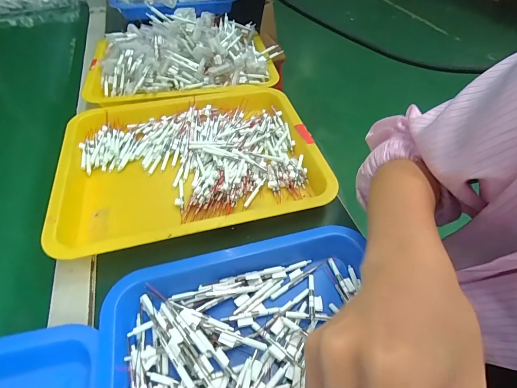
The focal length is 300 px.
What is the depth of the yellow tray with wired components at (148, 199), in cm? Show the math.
Edges: (41, 236), (333, 172)
Actual span ≈ 41.1 cm
Apparent span = √((333 - 41)² + (236 - 172)²) = 299 px
Distance from the camera = focal length × actual span / apparent span = 300 × 41.1 / 299 = 41.2 cm
